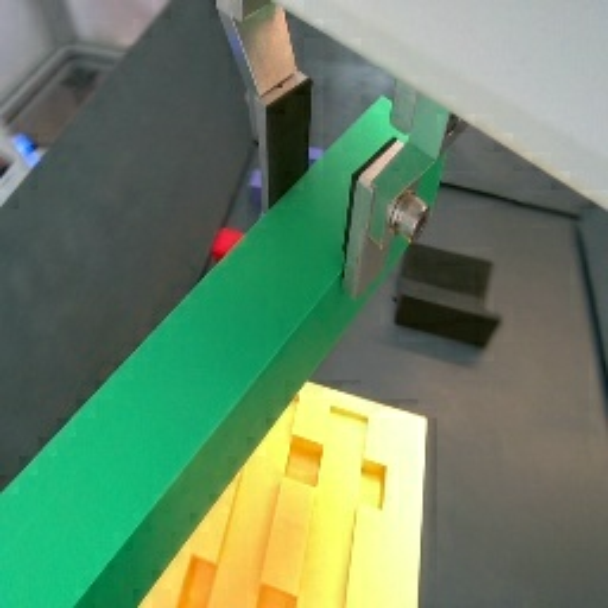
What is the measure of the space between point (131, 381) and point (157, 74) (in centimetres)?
49.9

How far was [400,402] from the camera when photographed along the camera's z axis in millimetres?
446

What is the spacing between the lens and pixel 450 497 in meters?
0.396

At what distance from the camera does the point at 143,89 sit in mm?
498

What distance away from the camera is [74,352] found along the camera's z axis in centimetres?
38.2

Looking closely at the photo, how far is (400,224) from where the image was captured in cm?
11.3

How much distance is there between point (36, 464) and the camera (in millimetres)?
110

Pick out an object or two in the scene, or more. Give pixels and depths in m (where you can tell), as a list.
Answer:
- board [333, 511]: 0.347 m
- dark fixture [445, 298]

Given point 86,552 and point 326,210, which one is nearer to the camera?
point 86,552

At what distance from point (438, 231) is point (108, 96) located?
479 millimetres

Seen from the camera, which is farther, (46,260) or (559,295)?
(559,295)

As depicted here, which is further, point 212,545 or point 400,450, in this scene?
point 400,450

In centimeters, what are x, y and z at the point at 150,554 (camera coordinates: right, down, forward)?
(-4.6, 5.8, 11.5)

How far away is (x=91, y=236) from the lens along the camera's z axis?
16.35 inches

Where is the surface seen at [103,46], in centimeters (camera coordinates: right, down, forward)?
(-48.0, -48.6, 91.4)

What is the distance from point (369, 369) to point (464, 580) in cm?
19.2

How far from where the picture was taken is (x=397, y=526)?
333mm

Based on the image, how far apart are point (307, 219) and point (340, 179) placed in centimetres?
2.3
